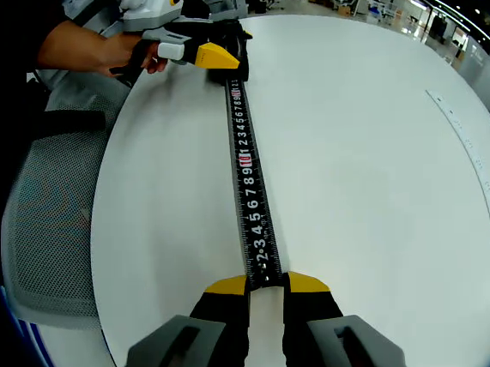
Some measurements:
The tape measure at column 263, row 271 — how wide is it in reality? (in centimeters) Something like 2.1 cm.
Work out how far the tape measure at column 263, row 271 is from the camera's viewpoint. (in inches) 4.2 in.
